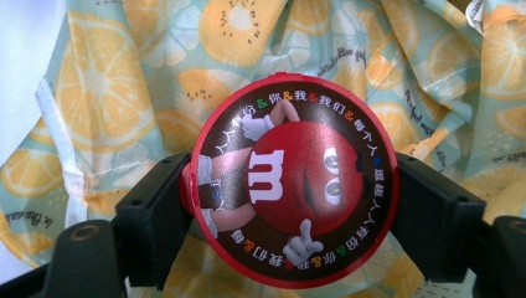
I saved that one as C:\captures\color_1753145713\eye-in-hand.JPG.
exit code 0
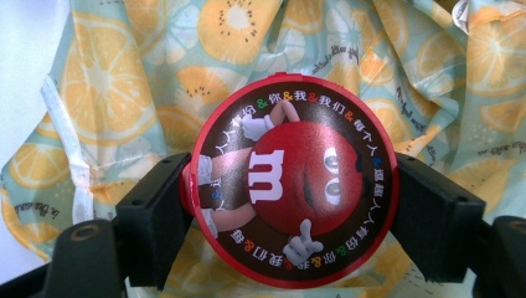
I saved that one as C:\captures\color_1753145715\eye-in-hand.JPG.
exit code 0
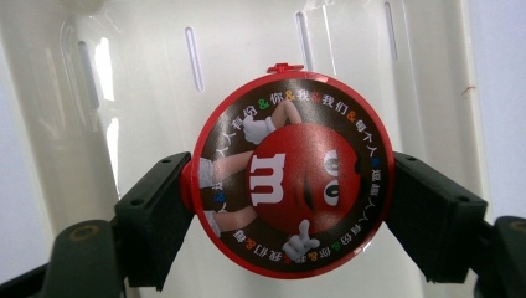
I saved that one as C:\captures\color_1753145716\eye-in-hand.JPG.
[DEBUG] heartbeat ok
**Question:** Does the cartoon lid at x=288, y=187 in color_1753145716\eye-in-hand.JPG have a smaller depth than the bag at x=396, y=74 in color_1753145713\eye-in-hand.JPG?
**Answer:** Yes

